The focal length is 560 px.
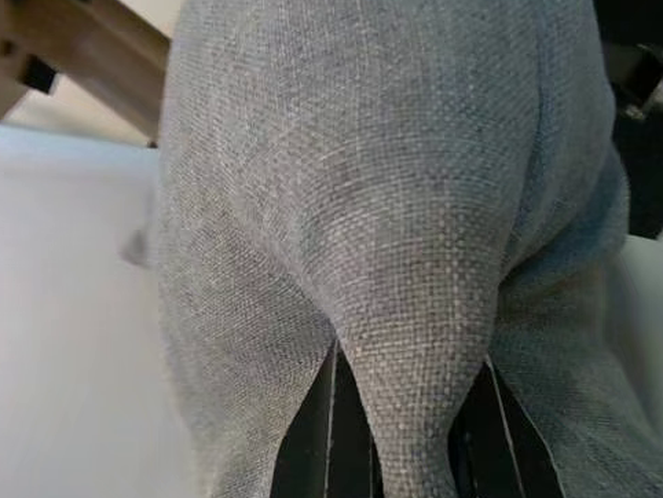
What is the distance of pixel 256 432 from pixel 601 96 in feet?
0.336

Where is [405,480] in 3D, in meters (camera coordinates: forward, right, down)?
(0.066, 0.009, 0.028)

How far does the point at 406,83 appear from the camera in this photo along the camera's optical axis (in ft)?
0.256

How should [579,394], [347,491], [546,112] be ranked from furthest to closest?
[579,394], [546,112], [347,491]

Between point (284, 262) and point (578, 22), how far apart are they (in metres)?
0.063

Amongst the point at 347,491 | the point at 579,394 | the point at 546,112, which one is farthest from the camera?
the point at 579,394

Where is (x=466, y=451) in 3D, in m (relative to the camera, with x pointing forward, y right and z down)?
(0.066, 0.016, 0.024)

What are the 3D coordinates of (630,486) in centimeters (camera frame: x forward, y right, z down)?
(9.4, 5.2, 4.1)

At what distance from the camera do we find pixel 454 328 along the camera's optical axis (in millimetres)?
67

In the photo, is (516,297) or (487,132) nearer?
(487,132)

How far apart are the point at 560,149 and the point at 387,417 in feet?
0.166

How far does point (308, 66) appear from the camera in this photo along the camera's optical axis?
8.6 cm

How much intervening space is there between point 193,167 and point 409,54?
0.059 metres

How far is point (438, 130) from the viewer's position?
0.074m

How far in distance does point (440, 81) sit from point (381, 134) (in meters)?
0.011

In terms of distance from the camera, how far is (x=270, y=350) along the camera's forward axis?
0.399 feet

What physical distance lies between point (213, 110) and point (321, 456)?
0.068 meters

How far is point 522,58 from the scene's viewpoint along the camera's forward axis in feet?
0.267

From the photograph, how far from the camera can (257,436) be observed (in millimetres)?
119

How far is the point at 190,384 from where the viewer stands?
5.69 inches

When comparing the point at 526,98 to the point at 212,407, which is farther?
the point at 212,407

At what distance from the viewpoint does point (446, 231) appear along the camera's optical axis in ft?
0.231

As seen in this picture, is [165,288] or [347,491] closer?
[347,491]
